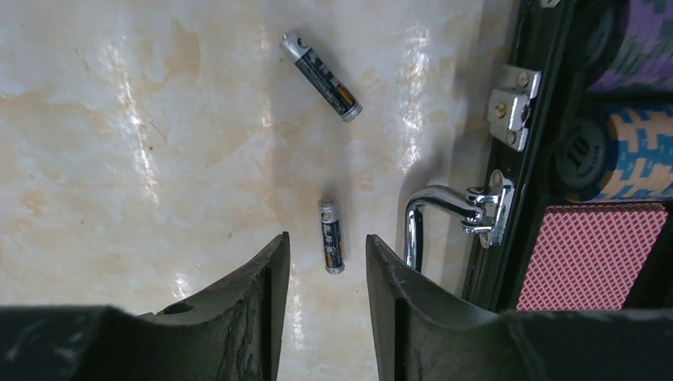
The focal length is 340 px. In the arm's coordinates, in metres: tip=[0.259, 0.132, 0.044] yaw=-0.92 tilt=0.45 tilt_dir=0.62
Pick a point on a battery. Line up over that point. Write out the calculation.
Battery: at (309, 63)
Going straight down, the gripper lands at: (327, 214)
Offset right in the image ≈ -0.007 m
Offset up in the image ≈ 0.070 m
Image right, in the arm's axes = (cos(yaw), sin(yaw)) = (cos(-0.92), sin(-0.92)) = (0.606, -0.796)
Image up, in the arm's axes = (-sin(yaw), cos(yaw)) = (0.796, 0.606)
Move = offset right · image right + offset up · image up = -0.007 · (0.606, -0.796) + 0.070 · (0.796, 0.606) = (0.051, 0.048) m
New position = tip + move = (0.259, 0.132) + (0.051, 0.048) = (0.310, 0.180) m
Distance to move = √(0.051² + 0.048²) = 0.070 m
Lined up before the move (within 0.02 m)? 0.070 ≥ 0.02, so no
